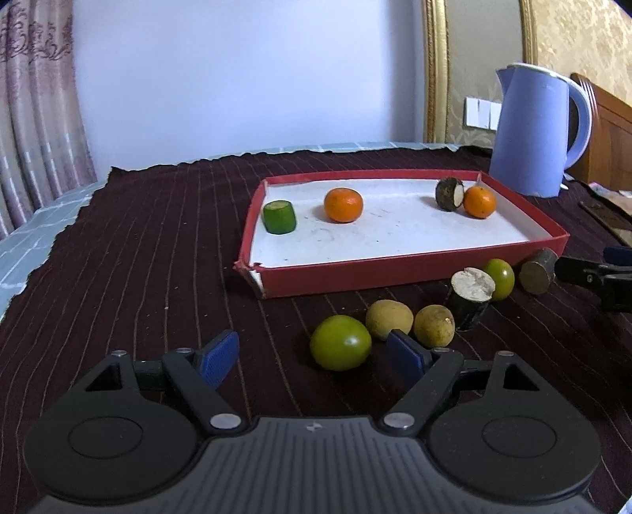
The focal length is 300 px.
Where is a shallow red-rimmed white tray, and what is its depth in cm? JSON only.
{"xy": [402, 240], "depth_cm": 28.4}
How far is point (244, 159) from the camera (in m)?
0.58
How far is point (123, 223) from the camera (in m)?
0.36
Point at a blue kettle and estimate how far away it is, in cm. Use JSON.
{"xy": [529, 155], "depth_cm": 37.1}
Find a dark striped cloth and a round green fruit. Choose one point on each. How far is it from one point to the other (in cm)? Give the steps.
Dark striped cloth: at (141, 277), depth ≈ 25.3 cm
Round green fruit: at (341, 341), depth ≈ 15.6 cm
Difference in the image plane ≈ 18.4 cm
Depth difference = 25.3 - 15.6 = 9.7 cm
Distance = √(difference in the image plane² + depth difference²) = √(18.4² + 9.7²) = 20.8 cm
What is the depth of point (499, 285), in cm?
19.3
